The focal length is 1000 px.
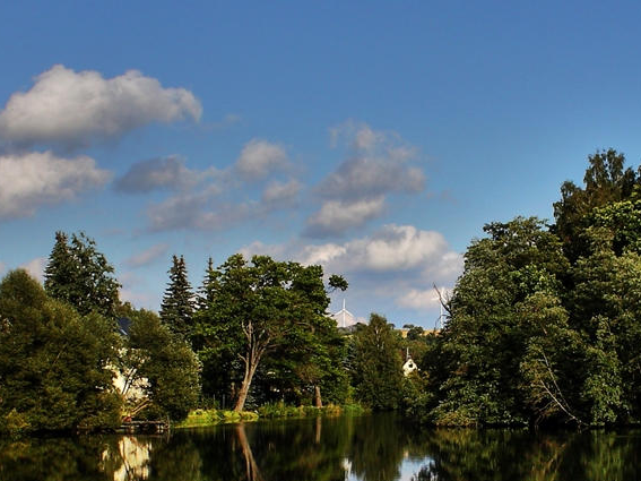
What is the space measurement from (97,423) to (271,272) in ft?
59.2

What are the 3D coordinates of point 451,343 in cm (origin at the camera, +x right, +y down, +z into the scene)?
(628, 491, 4718)

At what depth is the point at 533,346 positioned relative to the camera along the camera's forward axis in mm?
42374

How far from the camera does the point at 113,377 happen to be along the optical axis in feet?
149

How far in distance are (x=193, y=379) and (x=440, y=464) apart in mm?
22942

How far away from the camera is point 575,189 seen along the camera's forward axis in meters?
61.4

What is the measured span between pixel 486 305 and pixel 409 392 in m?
18.9

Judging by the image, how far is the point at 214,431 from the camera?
155 feet

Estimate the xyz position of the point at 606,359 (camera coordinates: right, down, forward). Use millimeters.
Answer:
(11726, 4838, 40008)

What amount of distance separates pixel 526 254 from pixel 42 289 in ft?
75.1

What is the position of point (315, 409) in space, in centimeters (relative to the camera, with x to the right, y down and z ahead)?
(-28, 1207, 7087)

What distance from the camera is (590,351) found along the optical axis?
132 ft

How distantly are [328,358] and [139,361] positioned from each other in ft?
73.1

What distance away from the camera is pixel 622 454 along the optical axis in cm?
2884

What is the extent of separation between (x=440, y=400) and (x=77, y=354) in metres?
18.5

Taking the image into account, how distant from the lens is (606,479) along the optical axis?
2239 centimetres

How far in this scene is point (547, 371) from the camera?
42.1 m

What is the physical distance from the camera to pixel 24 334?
133ft
